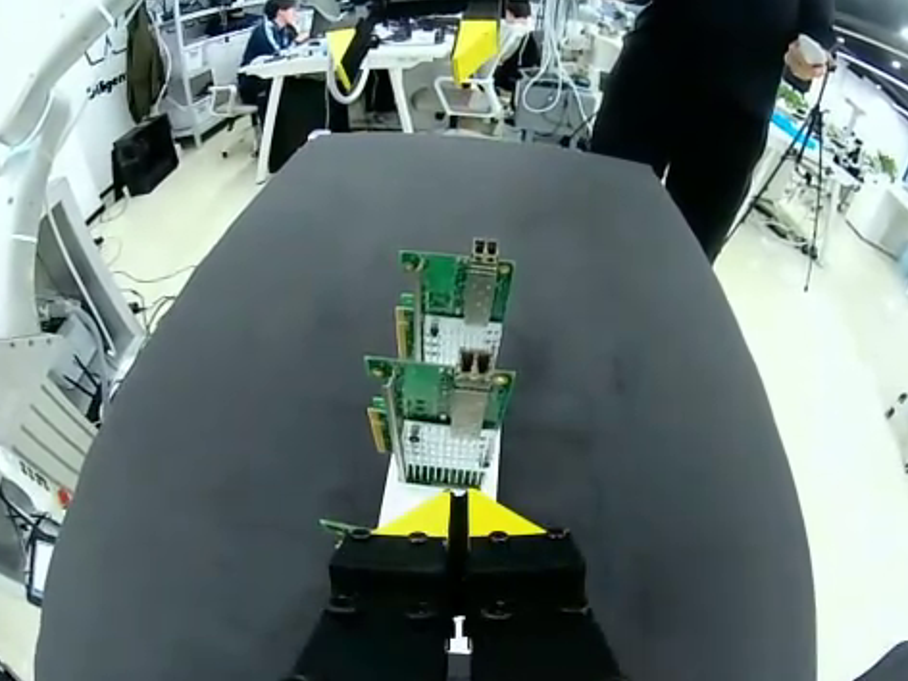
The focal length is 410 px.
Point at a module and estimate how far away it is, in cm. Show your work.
Location: (454, 312)
Edges: (403, 297), (509, 305)
Span in the image = sqrt((509 - 403)^2 + (305 - 297)^2) = 106 px
Actual span: about 6.4 cm
Distance from the camera = focal length * actual span / span in the image = 410 * 6.4 / 106 = 24.8 cm
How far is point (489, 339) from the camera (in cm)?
25.6
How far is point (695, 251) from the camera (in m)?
0.50
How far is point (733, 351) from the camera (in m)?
0.38
